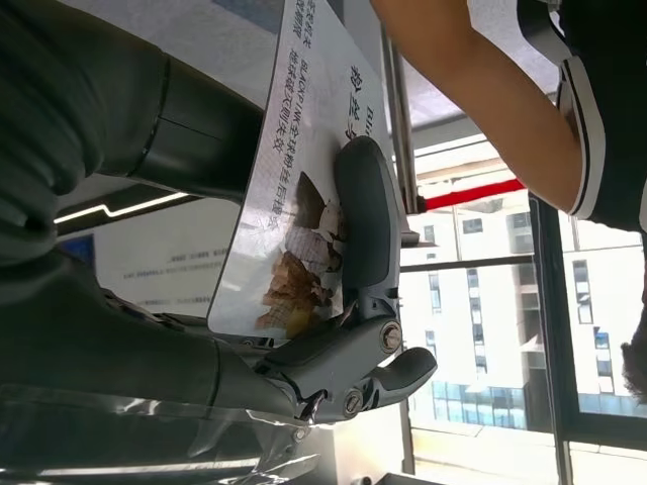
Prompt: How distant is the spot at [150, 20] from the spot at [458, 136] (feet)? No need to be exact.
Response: 8 feet

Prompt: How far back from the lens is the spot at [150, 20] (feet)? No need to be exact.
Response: 6 feet

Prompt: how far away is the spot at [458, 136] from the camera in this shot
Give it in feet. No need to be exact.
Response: 12 feet

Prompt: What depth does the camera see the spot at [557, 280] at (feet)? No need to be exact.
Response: 10 feet

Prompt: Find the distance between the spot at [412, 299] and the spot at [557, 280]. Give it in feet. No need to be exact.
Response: 4 feet

